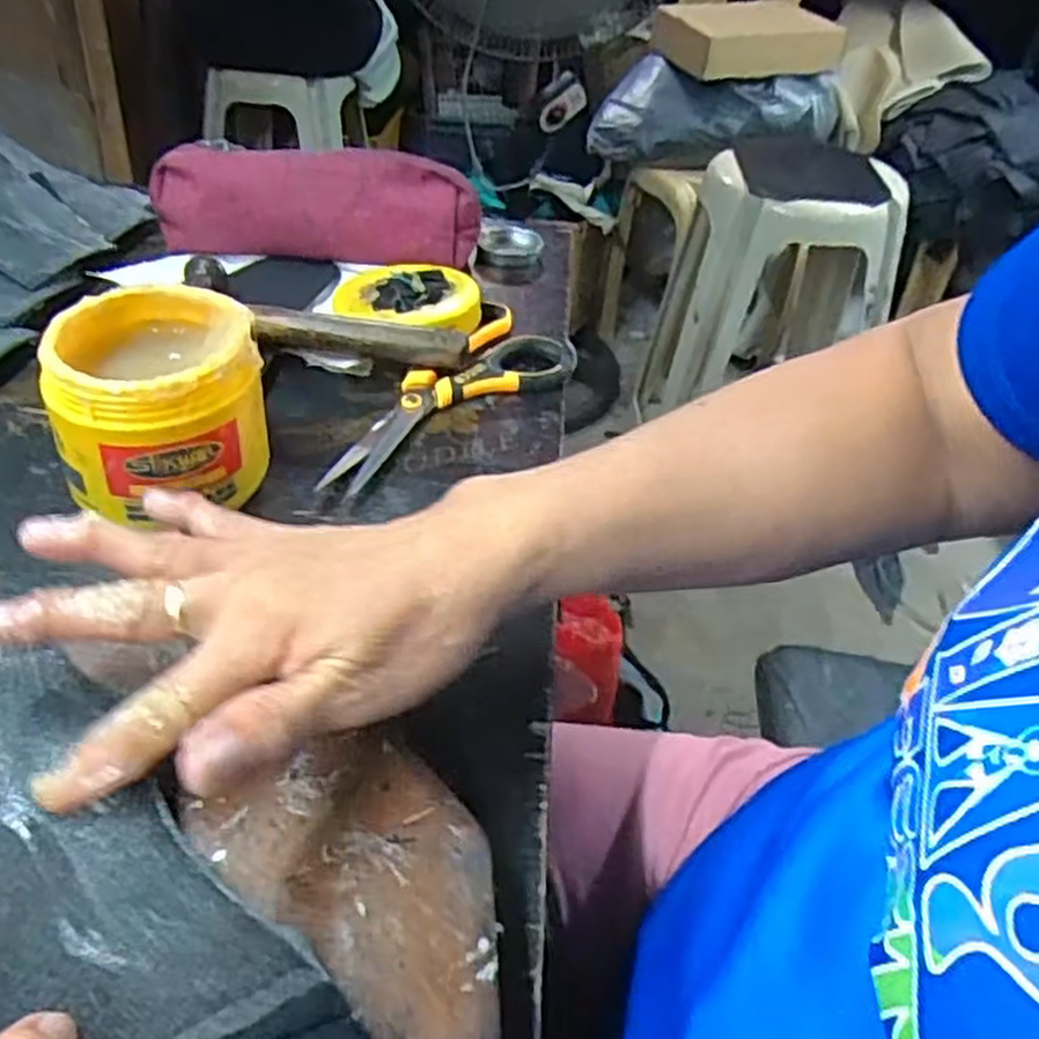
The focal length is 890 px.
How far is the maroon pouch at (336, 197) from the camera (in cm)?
63.0
